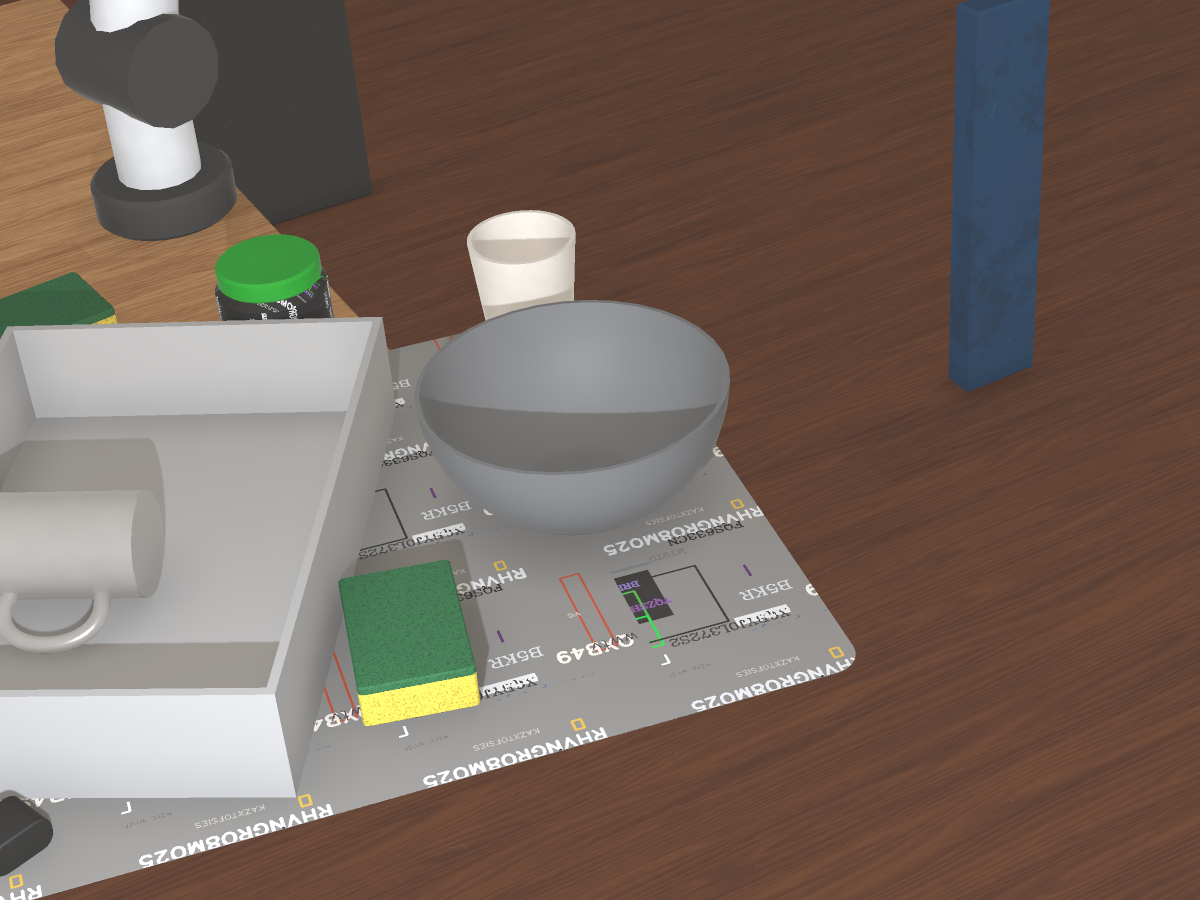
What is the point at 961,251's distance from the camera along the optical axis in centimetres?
285.4

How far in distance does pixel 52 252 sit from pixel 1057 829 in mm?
1202

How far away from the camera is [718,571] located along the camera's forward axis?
1.340m

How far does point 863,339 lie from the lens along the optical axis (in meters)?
3.092

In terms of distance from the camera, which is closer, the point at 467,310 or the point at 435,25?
the point at 467,310

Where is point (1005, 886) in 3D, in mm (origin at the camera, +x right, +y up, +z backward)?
(413, -444, -2230)

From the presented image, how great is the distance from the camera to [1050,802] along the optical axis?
232.3cm

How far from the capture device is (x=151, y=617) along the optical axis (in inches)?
52.70

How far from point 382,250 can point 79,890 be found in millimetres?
1348

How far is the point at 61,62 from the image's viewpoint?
66.96 inches

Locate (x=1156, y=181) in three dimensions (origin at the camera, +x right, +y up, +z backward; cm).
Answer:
(86.4, 41.7, -340.2)

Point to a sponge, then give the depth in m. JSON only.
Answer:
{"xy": [408, 643], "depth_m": 1.258}

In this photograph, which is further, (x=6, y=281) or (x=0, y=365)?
(x=6, y=281)

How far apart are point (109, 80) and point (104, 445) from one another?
1.068 feet

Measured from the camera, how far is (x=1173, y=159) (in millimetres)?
3456

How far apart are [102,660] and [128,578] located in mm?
51

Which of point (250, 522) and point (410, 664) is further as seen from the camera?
point (250, 522)

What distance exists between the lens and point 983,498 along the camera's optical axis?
9.080 feet
